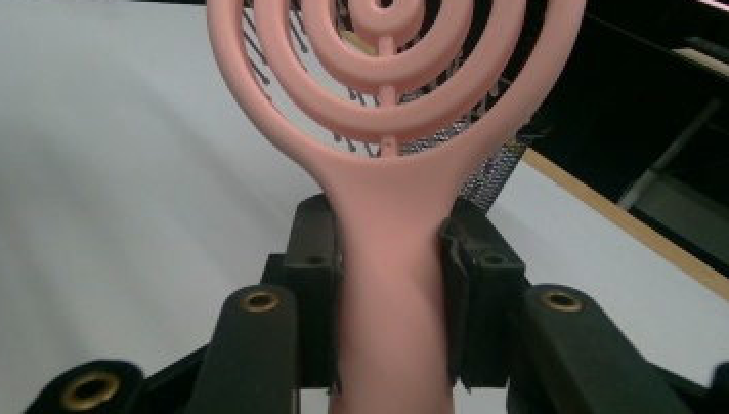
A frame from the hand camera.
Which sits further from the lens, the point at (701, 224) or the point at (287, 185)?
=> The point at (701, 224)
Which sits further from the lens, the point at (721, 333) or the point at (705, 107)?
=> The point at (705, 107)
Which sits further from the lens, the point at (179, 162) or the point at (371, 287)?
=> The point at (179, 162)
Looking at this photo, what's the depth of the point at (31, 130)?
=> ~9.7 inches
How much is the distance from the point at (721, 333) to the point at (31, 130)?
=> ~18.5 inches
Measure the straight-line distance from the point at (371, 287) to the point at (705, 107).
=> ~65.4 inches
